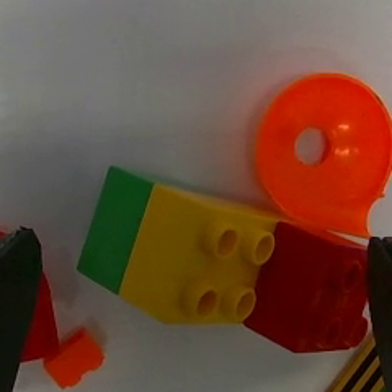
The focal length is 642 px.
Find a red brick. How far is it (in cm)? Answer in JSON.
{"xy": [311, 290], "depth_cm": 17.3}
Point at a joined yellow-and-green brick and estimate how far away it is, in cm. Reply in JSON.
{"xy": [178, 255], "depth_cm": 15.9}
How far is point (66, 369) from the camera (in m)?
0.19
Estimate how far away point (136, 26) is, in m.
0.19
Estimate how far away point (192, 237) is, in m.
0.16
